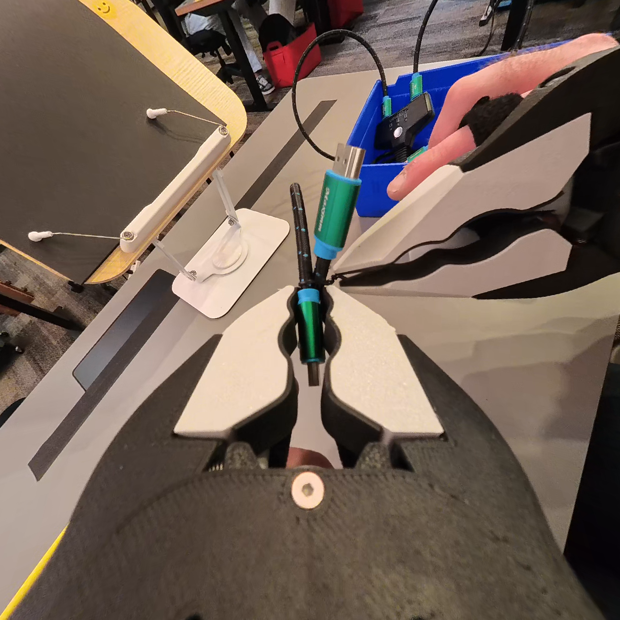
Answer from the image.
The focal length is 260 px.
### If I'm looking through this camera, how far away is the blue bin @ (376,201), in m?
0.393

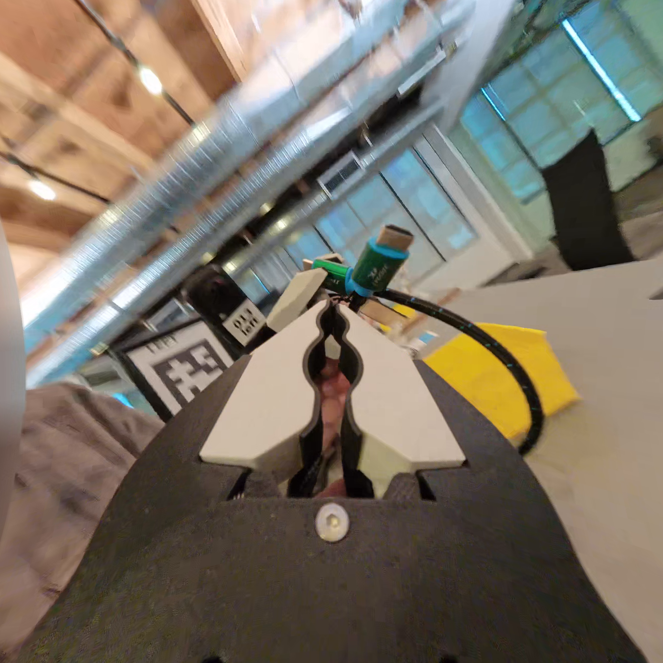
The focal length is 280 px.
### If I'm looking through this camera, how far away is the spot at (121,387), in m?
4.487

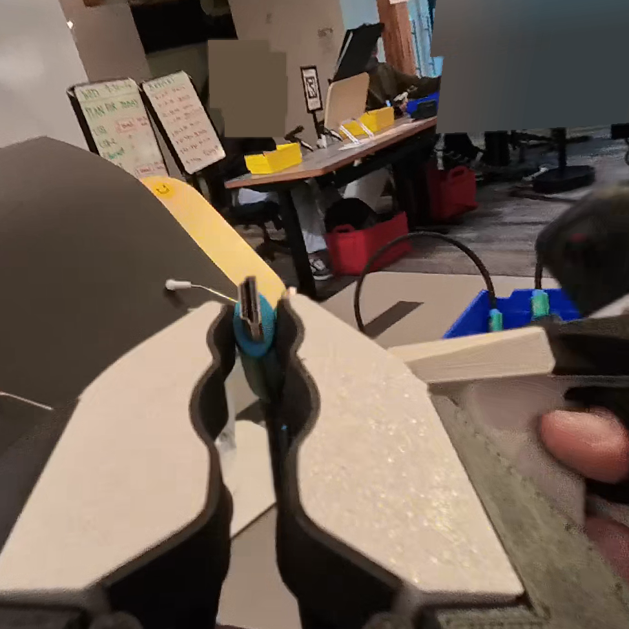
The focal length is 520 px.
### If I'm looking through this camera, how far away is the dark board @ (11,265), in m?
0.474

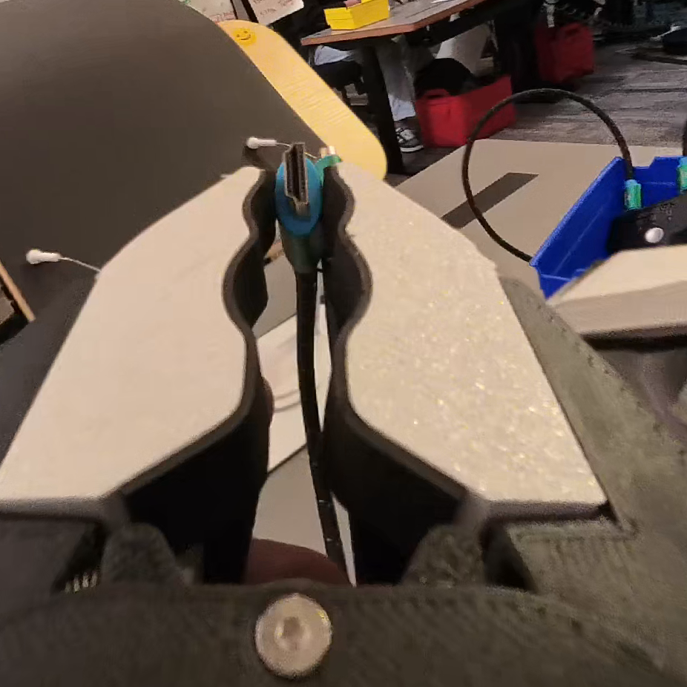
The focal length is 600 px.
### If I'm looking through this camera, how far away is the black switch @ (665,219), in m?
0.512

